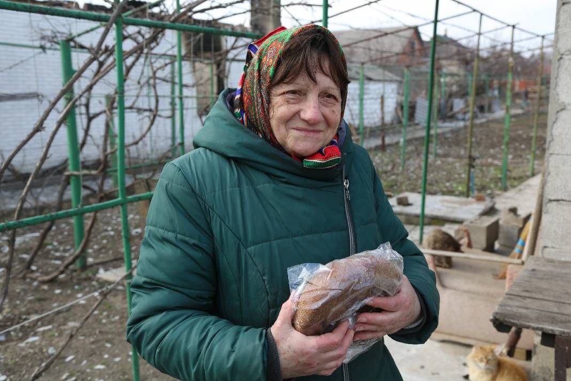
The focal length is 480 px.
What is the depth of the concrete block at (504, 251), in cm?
577.7
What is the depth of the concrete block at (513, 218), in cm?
588.7
